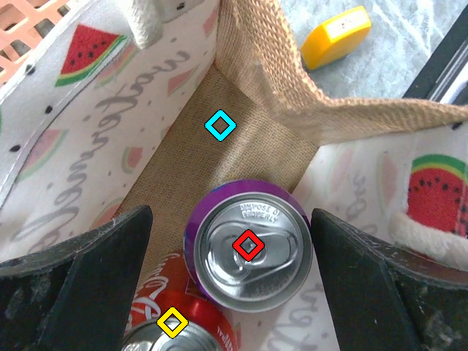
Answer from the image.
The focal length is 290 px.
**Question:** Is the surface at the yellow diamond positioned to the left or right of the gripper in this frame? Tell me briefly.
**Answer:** Left, I think.

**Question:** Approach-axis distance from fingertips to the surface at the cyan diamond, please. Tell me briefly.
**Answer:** About 10.5 cm.

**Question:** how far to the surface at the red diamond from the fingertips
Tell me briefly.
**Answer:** Approximately 2.4 cm.

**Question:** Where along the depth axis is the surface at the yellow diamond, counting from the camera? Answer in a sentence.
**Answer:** The depth is 12.7 cm.

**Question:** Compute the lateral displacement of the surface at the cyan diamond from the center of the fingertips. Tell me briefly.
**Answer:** Looks like 1.3 cm left.

